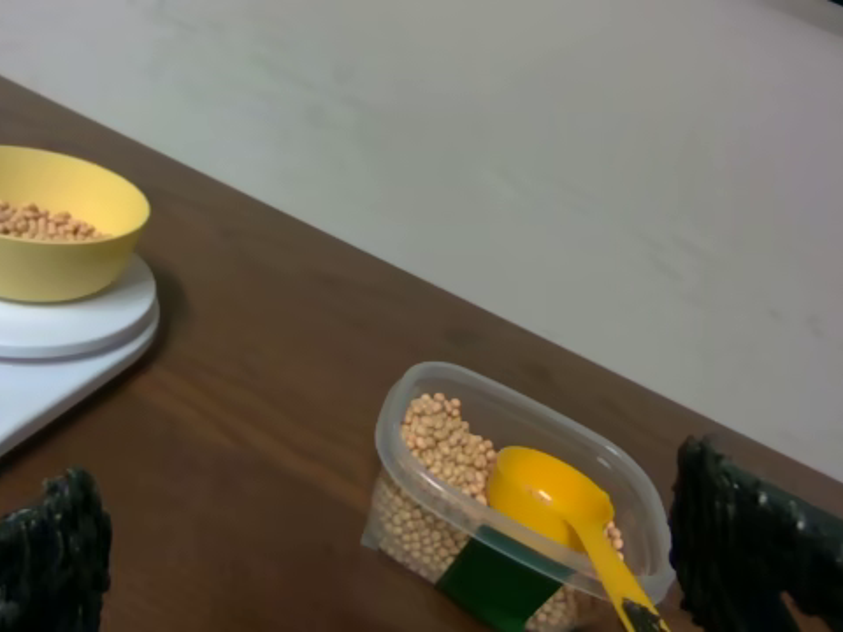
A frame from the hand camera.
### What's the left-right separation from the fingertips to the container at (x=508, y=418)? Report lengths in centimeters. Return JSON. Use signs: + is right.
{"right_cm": 8.2}

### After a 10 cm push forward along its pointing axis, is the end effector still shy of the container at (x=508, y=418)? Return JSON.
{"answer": true}

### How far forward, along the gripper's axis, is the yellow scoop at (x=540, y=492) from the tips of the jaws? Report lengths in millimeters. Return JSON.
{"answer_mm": 149}

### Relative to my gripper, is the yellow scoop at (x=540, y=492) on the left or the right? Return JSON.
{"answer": "right"}

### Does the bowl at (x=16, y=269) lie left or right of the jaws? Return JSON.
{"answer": "left"}

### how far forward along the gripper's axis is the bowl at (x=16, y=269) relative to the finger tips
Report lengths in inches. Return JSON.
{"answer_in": 7.7}

